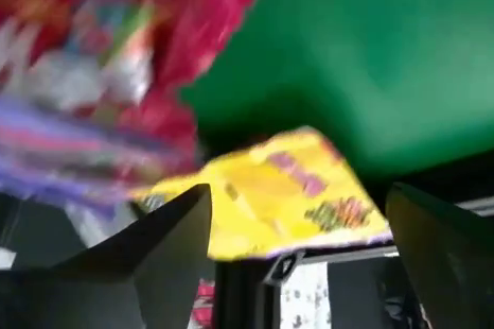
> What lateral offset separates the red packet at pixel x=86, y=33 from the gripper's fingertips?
From here, 2 inches to the left.
